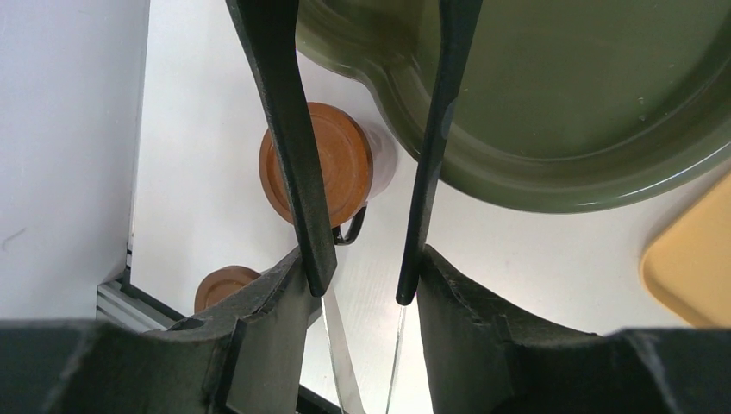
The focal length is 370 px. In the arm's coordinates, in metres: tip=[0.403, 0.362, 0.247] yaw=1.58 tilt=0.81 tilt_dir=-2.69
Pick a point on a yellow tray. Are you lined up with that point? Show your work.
Yellow tray: at (686, 259)
Going straight down, the gripper lands at: (465, 186)
Offset right in the image ≈ 0.180 m
Offset up in the image ≈ -0.050 m
Image right, in the arm's axes = (cos(yaw), sin(yaw)) = (cos(1.58), sin(1.58)) = (-0.009, 1.000)
Image up, in the arm's axes = (-sin(yaw), cos(yaw)) = (-1.000, -0.009)
Move = offset right × image right + offset up × image up = 0.180 × (-0.009, 1.000) + (-0.050) × (-1.000, -0.009) = (0.048, 0.180) m
Target = tip + move = (0.403, 0.362) + (0.048, 0.180) = (0.451, 0.542) m
Length of the move = √(0.048² + 0.180²) = 0.186 m
Lined up (within 0.02 m)? 0.186 ≥ 0.02, so no
